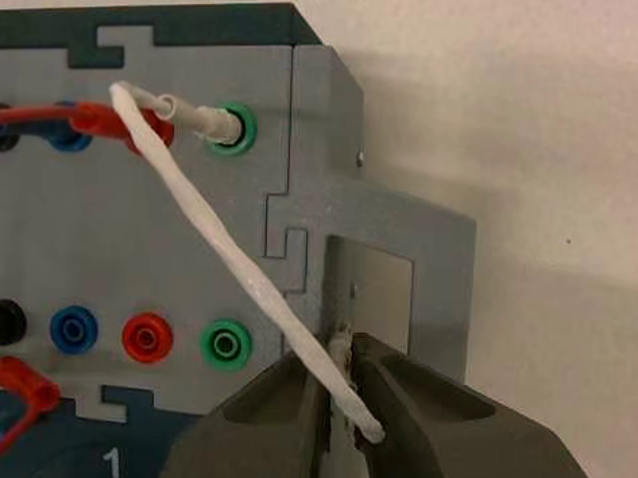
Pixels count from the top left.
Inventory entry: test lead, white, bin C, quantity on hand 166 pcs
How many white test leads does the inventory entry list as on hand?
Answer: The entry lists 166 pcs on hand.
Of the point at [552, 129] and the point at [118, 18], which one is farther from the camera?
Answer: the point at [552, 129]
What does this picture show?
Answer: A dark two-fingered gripper is over the edge of a grey panel with coloured round sockets, with a white cord stretching from a plugged-in connector down to the gripper.
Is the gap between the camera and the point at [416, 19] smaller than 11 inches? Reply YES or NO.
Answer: YES
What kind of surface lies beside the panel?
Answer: It is a plain, pale surface.
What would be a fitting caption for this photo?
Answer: A gripper at work beside a panel of colour-coded sockets.
